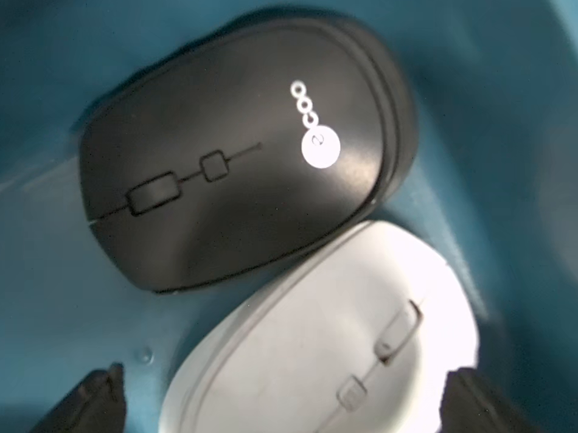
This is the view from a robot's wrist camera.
Q: Kindly provide the distance between the white mouse located at x=299, y=418 and the black mouse located at x=247, y=149.
A: Looks like 2.5 inches.
Q: How much jaw opening does the black mouse located at x=247, y=149 require?
A: Something like 2.2 inches.
Q: What would a ruler say the black mouse located at x=247, y=149 is, lengthwise?
A: Around 3.6 inches long.
